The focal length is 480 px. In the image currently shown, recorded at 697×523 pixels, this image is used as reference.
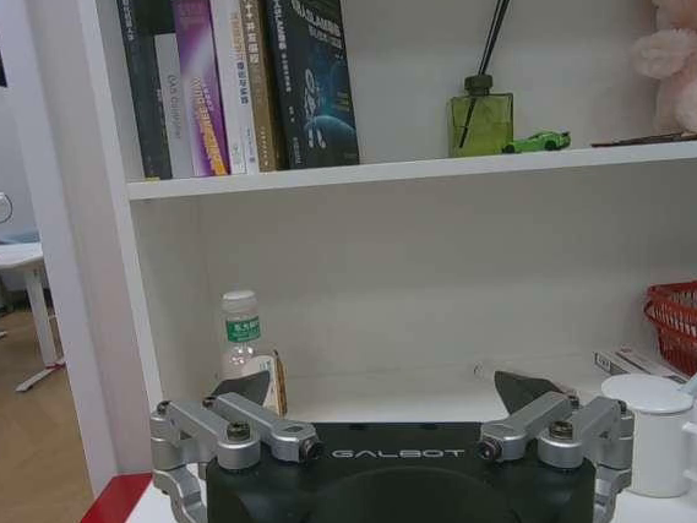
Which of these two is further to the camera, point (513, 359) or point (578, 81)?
point (513, 359)

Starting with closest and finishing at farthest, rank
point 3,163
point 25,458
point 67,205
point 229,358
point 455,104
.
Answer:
point 229,358 → point 455,104 → point 67,205 → point 25,458 → point 3,163

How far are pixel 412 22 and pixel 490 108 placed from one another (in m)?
0.172

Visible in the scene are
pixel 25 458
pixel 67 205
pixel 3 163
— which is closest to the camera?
pixel 67 205

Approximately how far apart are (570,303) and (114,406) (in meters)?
0.796

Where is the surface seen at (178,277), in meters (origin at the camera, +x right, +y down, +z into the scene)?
(-0.229, 0.022, 0.655)

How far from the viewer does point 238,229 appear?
30.43 inches

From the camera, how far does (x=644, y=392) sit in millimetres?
479

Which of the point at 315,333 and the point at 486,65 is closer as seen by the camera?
the point at 486,65

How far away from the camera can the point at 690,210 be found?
0.767 m

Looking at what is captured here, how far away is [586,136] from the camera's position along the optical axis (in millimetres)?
746

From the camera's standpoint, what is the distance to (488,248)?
2.553 feet

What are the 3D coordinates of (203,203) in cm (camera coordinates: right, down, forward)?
(-22.7, -9.0, 76.4)

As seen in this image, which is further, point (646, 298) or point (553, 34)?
point (646, 298)

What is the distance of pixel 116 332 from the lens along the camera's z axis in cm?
80.9

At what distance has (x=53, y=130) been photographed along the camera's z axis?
74.7 centimetres

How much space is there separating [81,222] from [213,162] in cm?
33.2

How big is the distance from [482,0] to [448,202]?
29.8cm

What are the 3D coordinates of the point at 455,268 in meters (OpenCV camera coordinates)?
(0.174, 0.012, 0.785)

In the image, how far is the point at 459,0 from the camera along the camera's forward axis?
0.707m

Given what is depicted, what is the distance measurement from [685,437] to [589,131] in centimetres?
47.8

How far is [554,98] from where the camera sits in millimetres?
735

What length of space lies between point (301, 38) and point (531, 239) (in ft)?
1.519
